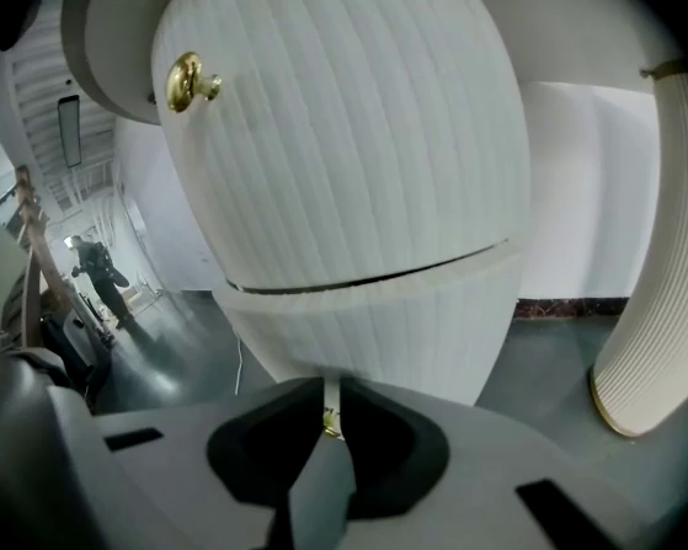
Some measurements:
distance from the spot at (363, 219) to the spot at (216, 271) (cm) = 154.9
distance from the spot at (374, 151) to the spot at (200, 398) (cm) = 95.9
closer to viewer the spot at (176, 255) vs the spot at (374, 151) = spot at (374, 151)
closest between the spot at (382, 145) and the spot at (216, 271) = spot at (382, 145)
